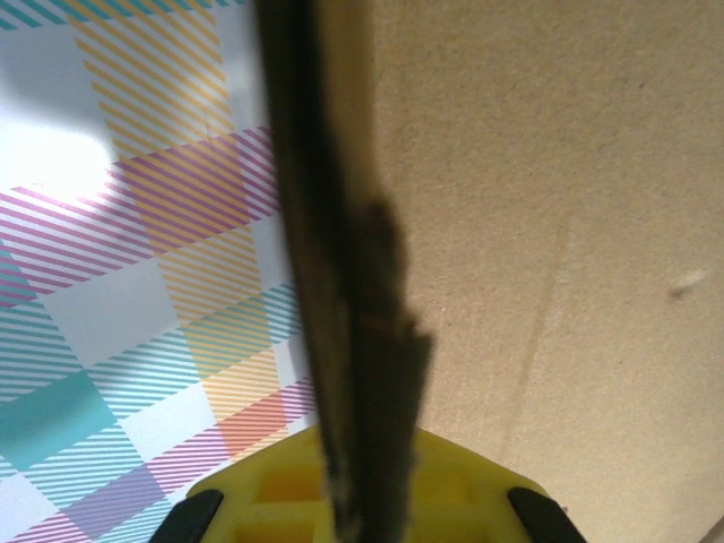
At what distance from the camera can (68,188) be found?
1.002 feet

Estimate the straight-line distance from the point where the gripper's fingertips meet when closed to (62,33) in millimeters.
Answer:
299

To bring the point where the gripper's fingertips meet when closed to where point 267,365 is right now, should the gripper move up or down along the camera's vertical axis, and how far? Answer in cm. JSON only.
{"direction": "down", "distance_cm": 7.7}

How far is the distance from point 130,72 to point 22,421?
0.31 metres

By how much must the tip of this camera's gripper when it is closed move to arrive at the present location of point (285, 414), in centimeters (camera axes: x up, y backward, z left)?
(-16.3, -52.8, 10.1)

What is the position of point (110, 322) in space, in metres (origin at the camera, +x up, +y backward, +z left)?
(-0.043, -0.380, 0.212)

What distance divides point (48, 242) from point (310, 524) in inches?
13.40

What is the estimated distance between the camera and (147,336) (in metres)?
0.41

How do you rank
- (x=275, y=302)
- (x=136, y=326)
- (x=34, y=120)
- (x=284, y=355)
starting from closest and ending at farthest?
(x=34, y=120) < (x=136, y=326) < (x=275, y=302) < (x=284, y=355)

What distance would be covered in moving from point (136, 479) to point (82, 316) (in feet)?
0.83

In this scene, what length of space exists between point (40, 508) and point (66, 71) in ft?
1.40

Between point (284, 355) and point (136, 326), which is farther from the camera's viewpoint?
point (284, 355)

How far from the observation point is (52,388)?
38.1 cm

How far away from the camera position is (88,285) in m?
0.35

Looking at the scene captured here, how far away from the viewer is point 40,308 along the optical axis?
33.8 centimetres

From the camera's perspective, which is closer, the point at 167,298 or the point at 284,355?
the point at 167,298

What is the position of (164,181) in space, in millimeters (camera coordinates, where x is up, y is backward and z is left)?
(71, -342, 149)

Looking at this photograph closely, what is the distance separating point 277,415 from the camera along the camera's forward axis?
23.97 inches

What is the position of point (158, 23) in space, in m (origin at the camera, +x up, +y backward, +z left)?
(0.161, -0.284, 0.128)

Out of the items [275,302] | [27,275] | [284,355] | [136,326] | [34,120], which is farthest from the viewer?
[284,355]

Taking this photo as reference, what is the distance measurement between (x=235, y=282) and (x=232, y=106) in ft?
0.56

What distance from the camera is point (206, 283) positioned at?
41.8 cm

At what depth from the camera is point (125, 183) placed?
326 millimetres

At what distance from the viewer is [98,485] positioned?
0.48m

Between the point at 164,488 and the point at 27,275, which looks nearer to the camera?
the point at 27,275

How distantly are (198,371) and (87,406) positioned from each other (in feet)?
0.34
